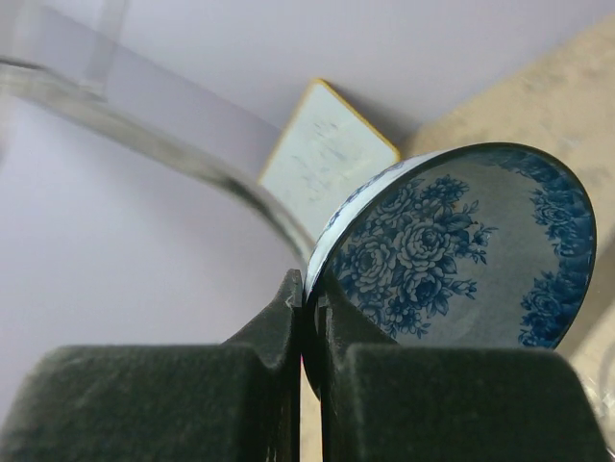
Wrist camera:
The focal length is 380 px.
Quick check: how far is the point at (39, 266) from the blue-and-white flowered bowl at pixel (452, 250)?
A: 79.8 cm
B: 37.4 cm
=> A
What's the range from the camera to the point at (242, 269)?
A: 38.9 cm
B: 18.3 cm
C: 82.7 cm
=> C
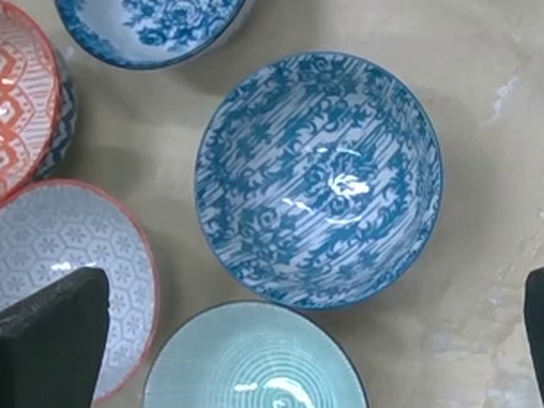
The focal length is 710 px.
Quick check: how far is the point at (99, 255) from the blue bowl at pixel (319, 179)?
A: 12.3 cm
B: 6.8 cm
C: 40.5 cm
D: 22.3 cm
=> A
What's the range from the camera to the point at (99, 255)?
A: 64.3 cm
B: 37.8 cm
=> B
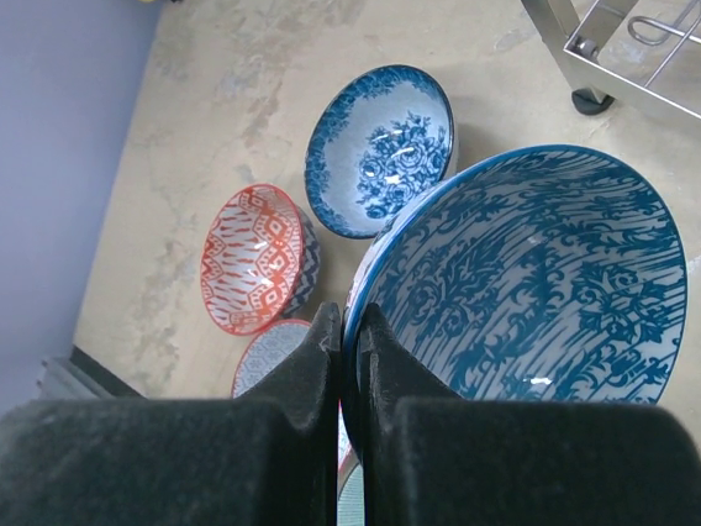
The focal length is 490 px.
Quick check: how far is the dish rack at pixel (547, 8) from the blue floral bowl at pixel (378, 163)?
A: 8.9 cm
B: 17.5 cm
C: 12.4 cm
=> B
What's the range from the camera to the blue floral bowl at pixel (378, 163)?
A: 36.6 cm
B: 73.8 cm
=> A
